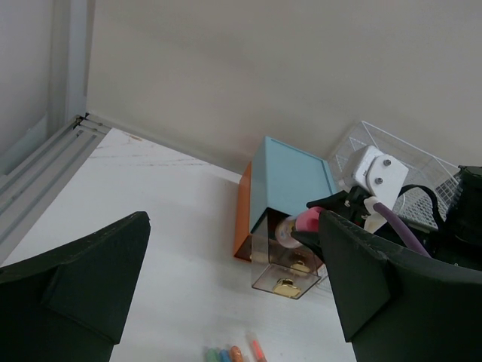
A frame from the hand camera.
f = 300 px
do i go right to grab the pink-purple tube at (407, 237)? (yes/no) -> Yes
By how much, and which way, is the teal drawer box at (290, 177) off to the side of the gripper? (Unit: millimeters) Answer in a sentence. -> Compared with the fingertips, the teal drawer box at (290, 177) sits off to the side by 96 mm right.
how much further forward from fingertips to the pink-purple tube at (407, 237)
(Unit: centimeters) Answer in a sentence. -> Only counting the approach direction, the pink-purple tube at (407, 237) is forward of the fingertip plane by 1.9 cm.
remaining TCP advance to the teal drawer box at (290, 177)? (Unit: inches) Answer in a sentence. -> The remaining forward travel before the fingers are even with the teal drawer box at (290, 177) is 11.1 in.
